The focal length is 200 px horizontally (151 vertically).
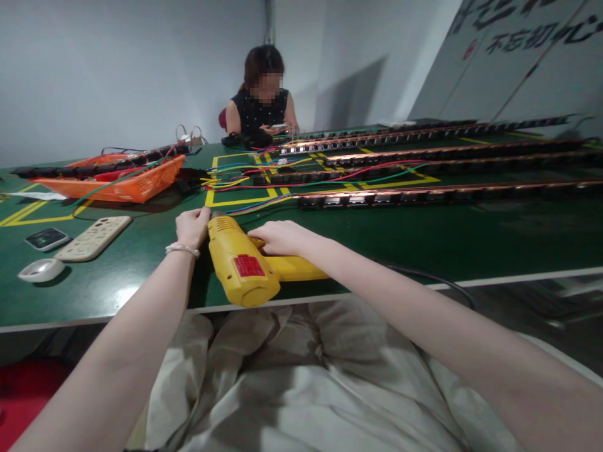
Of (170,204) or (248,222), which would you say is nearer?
(248,222)

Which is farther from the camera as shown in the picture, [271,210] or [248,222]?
[271,210]

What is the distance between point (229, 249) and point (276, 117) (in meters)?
1.274

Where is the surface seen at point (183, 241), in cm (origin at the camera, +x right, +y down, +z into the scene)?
(-19.4, 3.5, 30.2)

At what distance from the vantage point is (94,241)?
329 millimetres

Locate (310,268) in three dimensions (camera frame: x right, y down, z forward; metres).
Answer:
(0.011, 0.076, 0.282)

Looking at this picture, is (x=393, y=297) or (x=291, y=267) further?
(x=291, y=267)

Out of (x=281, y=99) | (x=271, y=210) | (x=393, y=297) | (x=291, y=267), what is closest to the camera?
(x=393, y=297)

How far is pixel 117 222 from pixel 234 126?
110.3 centimetres

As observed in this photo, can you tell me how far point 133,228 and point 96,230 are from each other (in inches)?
3.17

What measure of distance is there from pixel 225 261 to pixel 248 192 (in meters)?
0.368

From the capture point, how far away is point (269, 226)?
12.08 inches

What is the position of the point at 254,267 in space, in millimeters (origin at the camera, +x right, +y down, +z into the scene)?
(-54, 65, 231)

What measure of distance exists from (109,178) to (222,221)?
465 millimetres

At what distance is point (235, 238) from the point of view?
0.292 metres

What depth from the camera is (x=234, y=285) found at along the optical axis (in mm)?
217

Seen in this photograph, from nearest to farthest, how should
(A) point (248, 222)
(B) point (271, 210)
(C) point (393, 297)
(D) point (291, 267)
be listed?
1. (C) point (393, 297)
2. (D) point (291, 267)
3. (A) point (248, 222)
4. (B) point (271, 210)

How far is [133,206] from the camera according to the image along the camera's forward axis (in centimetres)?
47.1

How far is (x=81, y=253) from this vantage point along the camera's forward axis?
0.299 m

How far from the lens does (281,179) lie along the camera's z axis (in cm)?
59.1

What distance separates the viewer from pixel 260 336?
36.0 centimetres

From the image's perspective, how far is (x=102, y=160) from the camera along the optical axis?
60.8 centimetres

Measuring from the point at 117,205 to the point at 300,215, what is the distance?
0.513 metres
